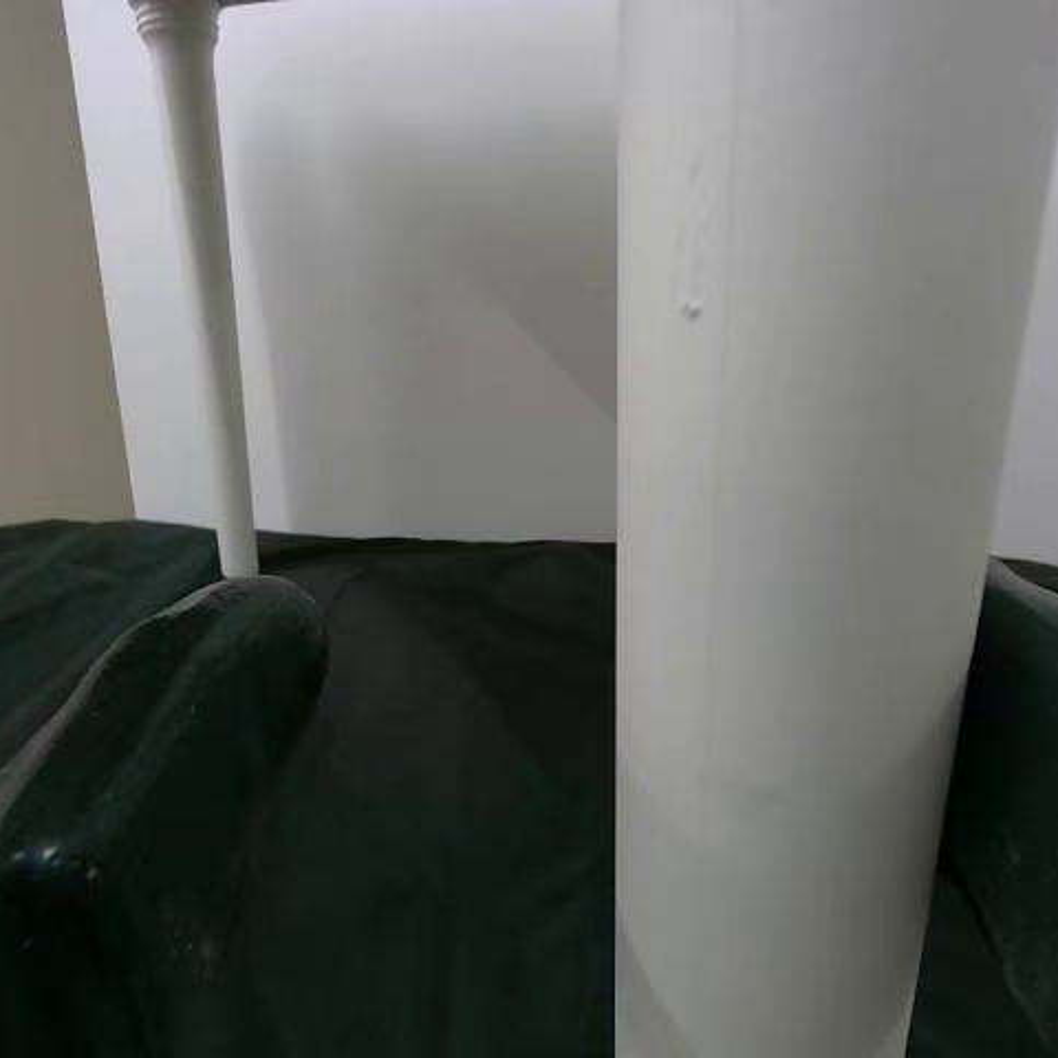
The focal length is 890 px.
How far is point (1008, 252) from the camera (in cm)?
6.1
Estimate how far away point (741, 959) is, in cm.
7.7
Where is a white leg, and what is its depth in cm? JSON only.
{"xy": [834, 159], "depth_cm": 5.8}
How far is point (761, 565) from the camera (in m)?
0.07
